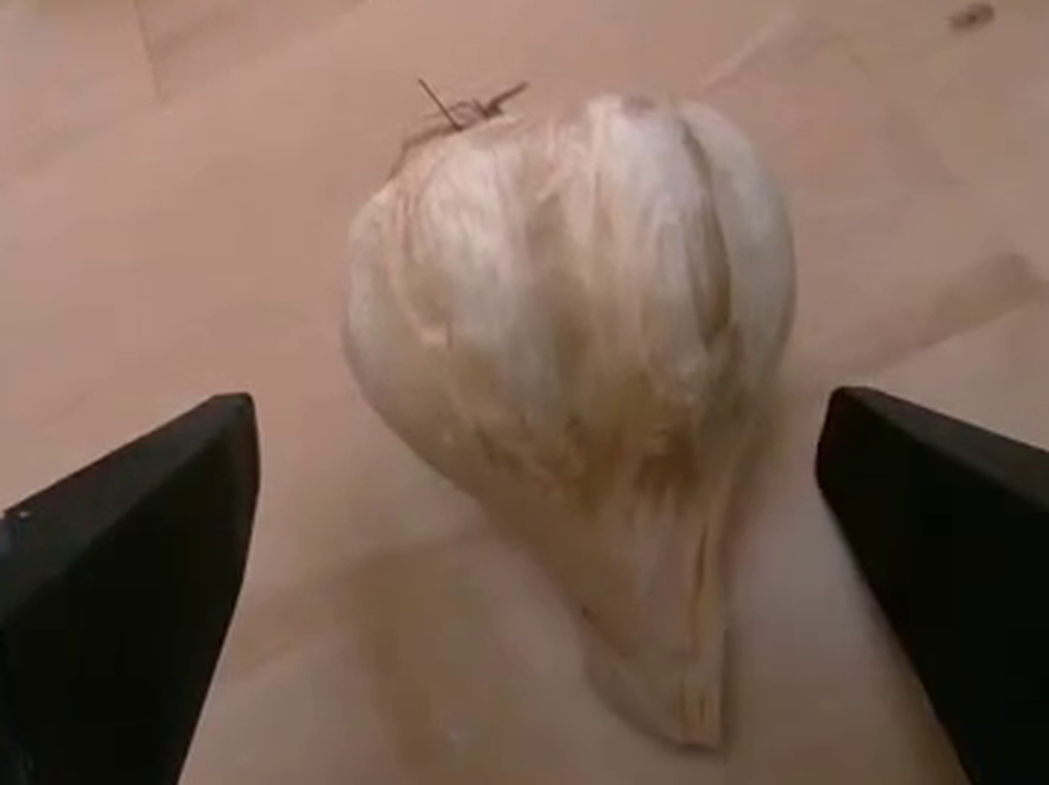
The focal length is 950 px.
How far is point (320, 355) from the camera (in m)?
0.13
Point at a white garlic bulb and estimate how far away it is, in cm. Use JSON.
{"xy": [569, 309], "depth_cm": 8.2}
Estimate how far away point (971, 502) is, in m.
0.08
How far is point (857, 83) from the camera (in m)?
0.13
